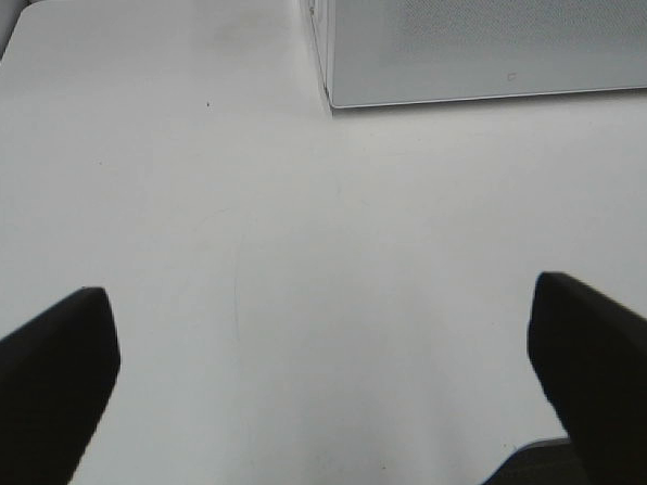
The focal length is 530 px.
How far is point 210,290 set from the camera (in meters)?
0.42

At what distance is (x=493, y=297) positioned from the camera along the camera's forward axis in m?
0.42

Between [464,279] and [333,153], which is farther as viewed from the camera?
[333,153]

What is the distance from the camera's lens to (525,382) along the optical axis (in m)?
0.38

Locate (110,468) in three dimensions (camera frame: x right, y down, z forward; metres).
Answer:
(-0.133, 0.140, 0.343)

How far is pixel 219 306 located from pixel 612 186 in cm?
36.4

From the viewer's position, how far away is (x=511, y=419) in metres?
0.36

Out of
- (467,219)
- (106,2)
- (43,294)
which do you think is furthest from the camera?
(106,2)

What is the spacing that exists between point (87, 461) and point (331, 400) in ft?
0.52

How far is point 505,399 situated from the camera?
14.67 inches

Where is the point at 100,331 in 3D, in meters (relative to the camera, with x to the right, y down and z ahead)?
(-0.047, 0.019, 0.114)

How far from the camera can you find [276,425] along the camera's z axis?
36.0 centimetres

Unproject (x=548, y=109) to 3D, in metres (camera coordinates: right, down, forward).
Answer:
(0.231, -0.137, 0.548)

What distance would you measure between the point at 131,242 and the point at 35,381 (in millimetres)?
370

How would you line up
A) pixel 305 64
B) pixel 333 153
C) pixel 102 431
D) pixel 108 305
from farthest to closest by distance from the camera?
1. pixel 305 64
2. pixel 333 153
3. pixel 102 431
4. pixel 108 305

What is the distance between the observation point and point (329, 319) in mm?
405

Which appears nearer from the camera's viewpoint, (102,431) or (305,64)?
(102,431)

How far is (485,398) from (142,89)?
44.2 centimetres

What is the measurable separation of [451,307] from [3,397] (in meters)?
0.36

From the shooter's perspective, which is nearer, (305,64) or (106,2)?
(305,64)

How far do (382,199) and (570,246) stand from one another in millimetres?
160

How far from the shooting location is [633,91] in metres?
0.57

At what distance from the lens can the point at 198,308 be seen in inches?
16.10
